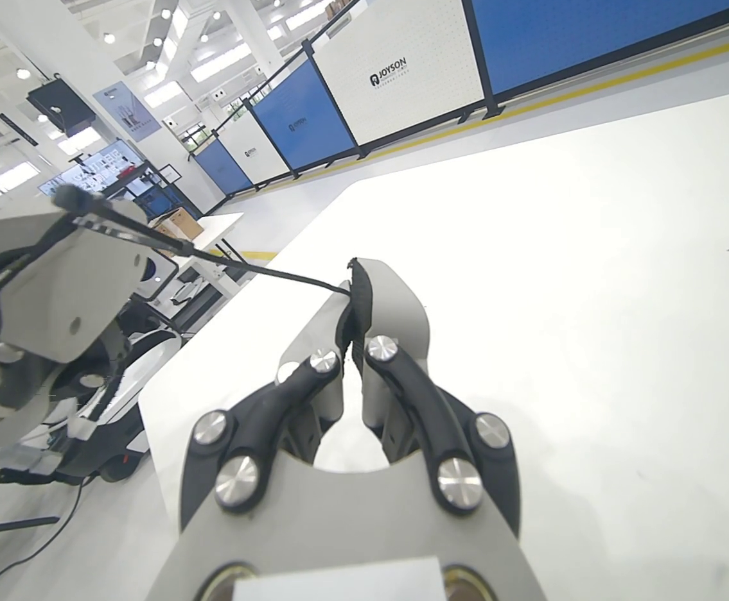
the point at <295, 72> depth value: 257.7 centimeters
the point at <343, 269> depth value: 40.6 centimeters
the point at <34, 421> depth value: 11.6 centimeters
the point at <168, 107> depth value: 438.6 centimeters
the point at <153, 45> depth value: 427.8 centimeters
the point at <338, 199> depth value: 60.5 centimeters
